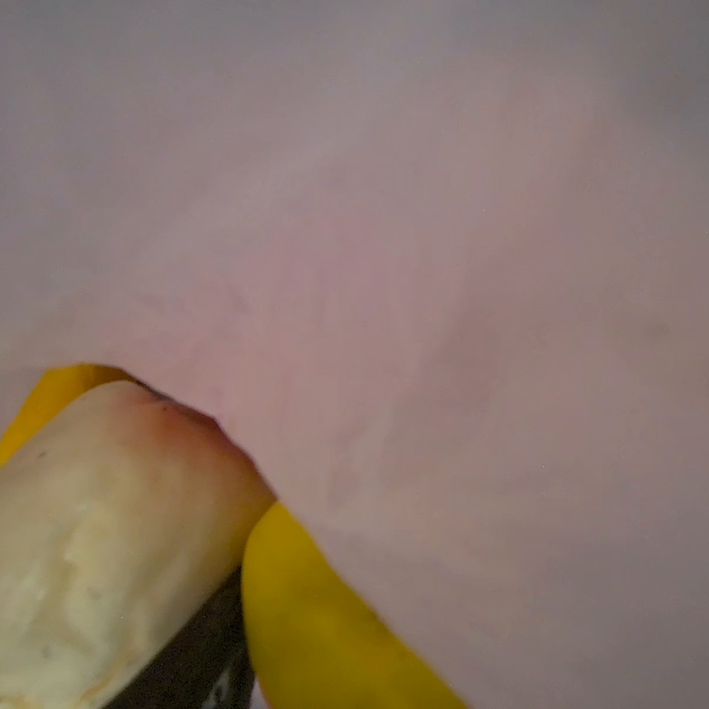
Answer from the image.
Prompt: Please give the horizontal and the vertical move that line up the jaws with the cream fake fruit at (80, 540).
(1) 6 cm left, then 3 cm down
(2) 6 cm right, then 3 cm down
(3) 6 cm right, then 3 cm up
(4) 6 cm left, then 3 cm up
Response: 4

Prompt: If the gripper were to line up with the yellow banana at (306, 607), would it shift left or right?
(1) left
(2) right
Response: 1

